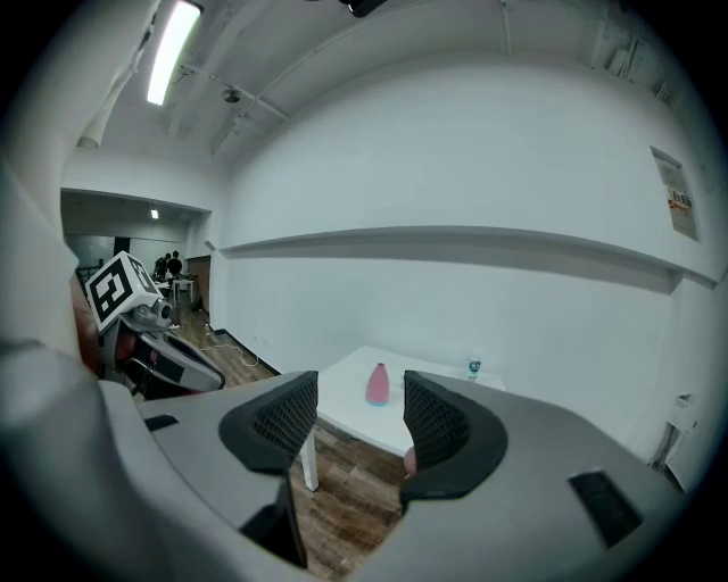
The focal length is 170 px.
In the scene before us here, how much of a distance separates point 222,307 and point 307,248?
98.17 inches

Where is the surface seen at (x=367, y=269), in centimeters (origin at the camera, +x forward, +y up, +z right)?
(115.9, 12.5, 5.5)

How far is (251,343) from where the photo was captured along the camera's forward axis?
211.0 centimetres

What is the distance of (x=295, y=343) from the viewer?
1.584 meters

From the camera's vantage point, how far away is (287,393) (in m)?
0.079

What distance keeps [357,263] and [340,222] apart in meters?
0.302

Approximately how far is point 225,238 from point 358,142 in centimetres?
252.6

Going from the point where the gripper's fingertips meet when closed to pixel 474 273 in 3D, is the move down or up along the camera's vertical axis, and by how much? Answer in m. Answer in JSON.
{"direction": "up", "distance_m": 0.133}

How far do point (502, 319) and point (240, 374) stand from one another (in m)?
2.499

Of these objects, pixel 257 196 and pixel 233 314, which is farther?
pixel 233 314

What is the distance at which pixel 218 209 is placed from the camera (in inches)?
97.94

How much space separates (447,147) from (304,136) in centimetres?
141.8

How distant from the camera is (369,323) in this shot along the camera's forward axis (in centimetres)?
115.2

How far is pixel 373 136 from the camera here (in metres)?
0.962

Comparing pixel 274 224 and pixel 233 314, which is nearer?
pixel 274 224

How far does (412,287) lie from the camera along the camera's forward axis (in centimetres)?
100.0

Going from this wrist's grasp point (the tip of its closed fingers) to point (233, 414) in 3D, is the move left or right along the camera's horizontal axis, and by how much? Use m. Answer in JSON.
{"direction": "left", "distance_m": 0.044}

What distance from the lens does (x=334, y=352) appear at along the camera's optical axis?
51.76 inches

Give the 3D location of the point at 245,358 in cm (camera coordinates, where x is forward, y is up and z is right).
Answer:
(205.7, -97.7, -159.3)

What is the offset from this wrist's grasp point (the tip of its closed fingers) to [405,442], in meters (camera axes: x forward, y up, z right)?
(0.274, -0.379, 0.135)

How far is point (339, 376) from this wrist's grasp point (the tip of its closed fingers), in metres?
0.705

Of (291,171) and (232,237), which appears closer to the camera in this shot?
(291,171)

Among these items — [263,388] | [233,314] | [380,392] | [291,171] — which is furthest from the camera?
[233,314]

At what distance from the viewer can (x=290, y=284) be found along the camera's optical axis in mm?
1609

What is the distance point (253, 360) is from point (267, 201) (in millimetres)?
2023

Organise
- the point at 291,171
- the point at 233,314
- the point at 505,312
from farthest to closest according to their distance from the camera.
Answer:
the point at 233,314 → the point at 291,171 → the point at 505,312

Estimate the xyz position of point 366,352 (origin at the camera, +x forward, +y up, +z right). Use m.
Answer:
(1.003, -0.388, 0.042)
